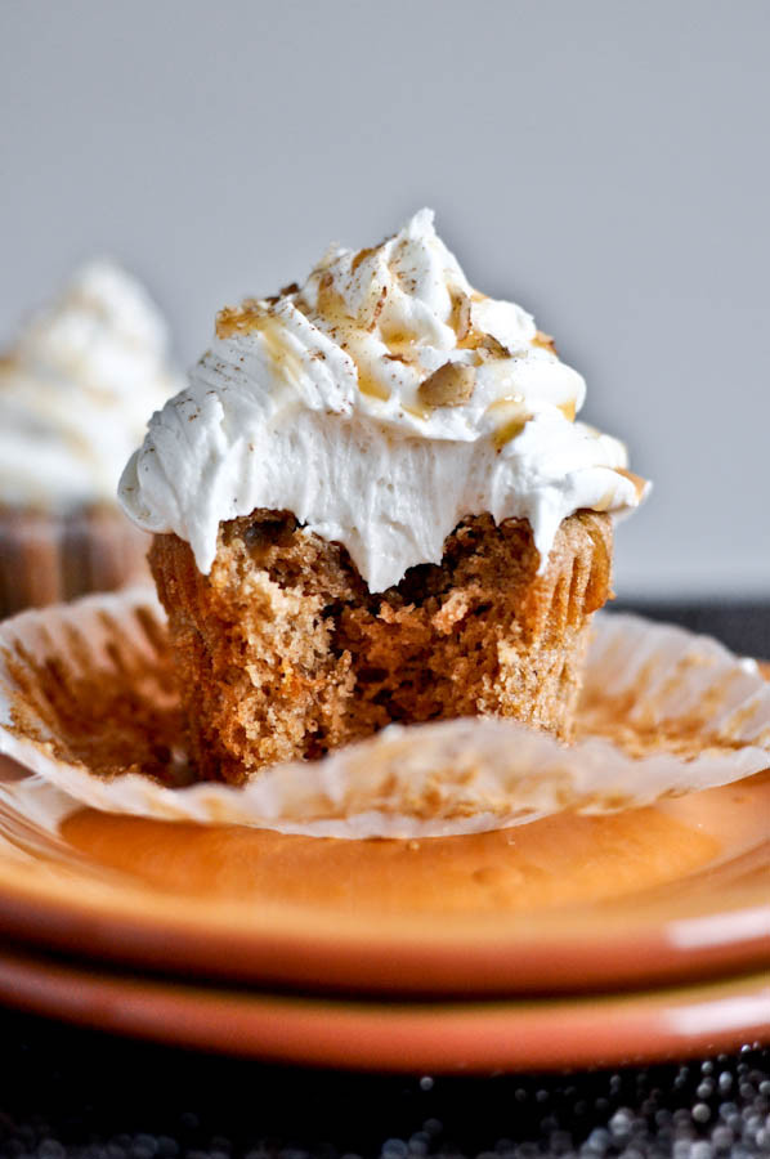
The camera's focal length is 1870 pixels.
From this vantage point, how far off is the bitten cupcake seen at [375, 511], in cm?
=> Its depth is about 26.1 cm.
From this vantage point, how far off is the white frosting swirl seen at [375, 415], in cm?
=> Its depth is about 25.5 cm.
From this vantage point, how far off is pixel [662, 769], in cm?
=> Its depth is about 24.3 cm.
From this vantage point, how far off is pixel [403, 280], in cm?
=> Its depth is about 27.2 cm.
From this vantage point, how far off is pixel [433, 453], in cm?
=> Its depth is about 25.9 cm.
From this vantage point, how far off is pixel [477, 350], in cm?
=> Its depth is about 26.4 cm.
